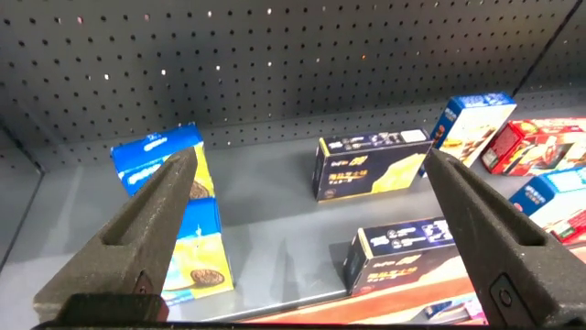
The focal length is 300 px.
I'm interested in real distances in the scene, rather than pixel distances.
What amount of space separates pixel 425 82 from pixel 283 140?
27.3cm

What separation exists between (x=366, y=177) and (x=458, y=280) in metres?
0.184

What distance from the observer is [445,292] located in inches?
15.71

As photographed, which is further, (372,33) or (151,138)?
(372,33)

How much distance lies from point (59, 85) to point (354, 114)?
0.452m

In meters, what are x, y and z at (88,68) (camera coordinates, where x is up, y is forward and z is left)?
(0.123, 0.391, 0.263)

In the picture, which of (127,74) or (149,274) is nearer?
(149,274)

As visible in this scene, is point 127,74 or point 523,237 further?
point 127,74

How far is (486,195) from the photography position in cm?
9.4

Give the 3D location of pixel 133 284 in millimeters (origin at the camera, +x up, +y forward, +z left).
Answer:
(-30, 72, 38)

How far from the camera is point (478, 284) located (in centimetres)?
9.0

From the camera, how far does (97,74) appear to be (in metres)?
0.400

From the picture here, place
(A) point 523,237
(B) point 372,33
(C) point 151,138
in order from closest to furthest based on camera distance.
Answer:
(A) point 523,237
(C) point 151,138
(B) point 372,33

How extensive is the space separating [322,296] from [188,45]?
368 mm

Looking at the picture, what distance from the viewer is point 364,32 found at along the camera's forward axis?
1.421ft

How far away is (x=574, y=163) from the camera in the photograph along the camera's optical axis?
51.2cm

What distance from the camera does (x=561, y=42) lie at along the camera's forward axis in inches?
20.42

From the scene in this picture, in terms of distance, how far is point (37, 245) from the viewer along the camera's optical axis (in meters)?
0.386

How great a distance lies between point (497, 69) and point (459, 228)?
22.47 inches

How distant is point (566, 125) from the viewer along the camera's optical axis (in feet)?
1.533

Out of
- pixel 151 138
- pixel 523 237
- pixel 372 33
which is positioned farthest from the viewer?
pixel 372 33

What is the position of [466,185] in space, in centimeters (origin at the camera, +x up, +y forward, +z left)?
(-0.8, 10.0, -6.0)

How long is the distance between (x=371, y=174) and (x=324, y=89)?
15.9 cm
